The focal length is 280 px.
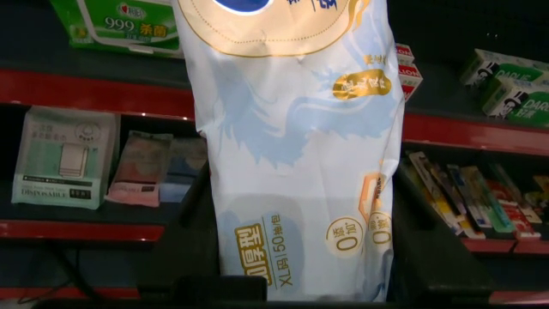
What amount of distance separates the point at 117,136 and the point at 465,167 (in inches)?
40.96

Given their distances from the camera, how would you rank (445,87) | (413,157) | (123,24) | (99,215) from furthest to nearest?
(413,157), (99,215), (445,87), (123,24)

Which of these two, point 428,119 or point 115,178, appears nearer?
point 428,119

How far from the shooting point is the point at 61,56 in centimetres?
34.4

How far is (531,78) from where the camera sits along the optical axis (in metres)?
0.44

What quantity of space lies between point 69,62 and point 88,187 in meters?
0.40

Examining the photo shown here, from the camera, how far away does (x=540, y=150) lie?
1.426ft

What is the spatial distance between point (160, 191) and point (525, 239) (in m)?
0.99

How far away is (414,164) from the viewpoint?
0.85 metres

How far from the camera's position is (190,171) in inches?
28.10

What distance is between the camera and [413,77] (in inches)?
14.84

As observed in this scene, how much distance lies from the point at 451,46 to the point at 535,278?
1.16 metres

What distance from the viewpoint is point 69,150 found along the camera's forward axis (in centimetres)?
63.9

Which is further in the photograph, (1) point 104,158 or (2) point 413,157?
(2) point 413,157

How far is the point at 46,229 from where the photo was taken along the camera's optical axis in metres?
0.65

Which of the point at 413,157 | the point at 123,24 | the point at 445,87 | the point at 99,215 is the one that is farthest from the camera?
the point at 413,157

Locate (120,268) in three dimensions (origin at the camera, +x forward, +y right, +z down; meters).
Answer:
(0.919, -0.482, 0.373)

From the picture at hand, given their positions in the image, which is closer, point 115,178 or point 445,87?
point 445,87

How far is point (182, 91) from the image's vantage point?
342 mm

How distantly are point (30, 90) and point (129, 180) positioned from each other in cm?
38.0

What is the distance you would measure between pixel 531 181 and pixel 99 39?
1.25 meters

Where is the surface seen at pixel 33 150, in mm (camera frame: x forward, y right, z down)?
(626, -520, -6)

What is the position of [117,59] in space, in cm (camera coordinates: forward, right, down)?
(35.7, -19.1, -11.8)
